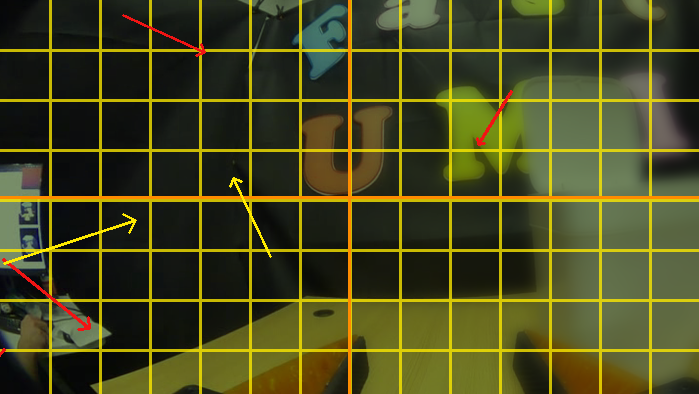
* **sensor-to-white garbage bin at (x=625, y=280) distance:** 161mm
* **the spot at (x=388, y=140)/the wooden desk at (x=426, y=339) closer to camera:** the wooden desk at (x=426, y=339)
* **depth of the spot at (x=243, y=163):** 965mm
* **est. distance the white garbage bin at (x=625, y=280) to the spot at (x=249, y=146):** 1003mm
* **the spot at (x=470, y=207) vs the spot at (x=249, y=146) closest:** the spot at (x=470, y=207)
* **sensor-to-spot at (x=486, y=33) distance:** 731mm
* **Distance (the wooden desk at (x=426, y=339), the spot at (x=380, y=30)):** 958mm
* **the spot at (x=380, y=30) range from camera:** 864mm
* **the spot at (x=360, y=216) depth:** 816mm
